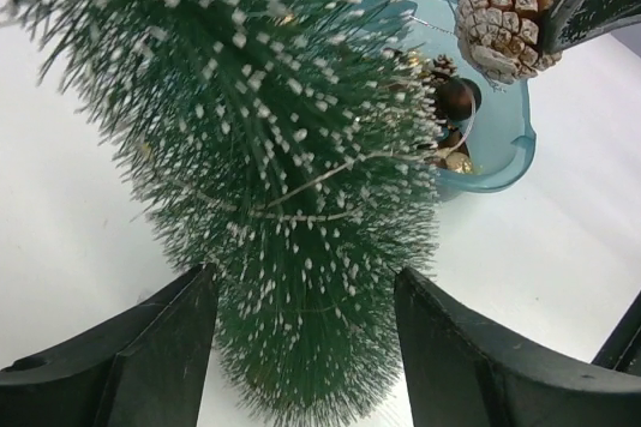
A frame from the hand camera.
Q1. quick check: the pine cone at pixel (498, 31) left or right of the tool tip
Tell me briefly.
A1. The pine cone at pixel (498, 31)? right.

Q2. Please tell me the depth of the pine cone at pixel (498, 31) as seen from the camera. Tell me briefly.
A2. Roughly 6.3in.

